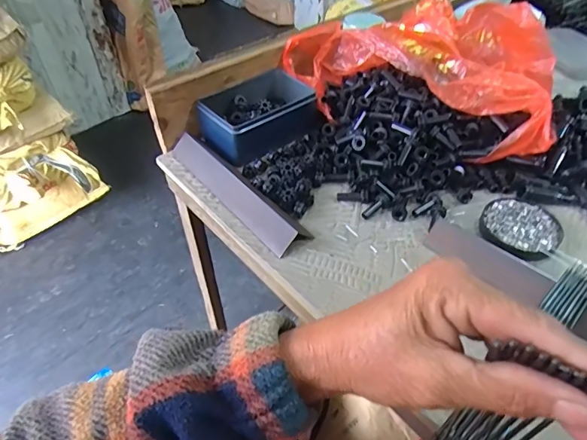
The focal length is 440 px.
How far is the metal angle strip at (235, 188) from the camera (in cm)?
54.0
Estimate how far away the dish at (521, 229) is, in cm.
49.9
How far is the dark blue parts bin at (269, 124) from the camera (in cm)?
62.6
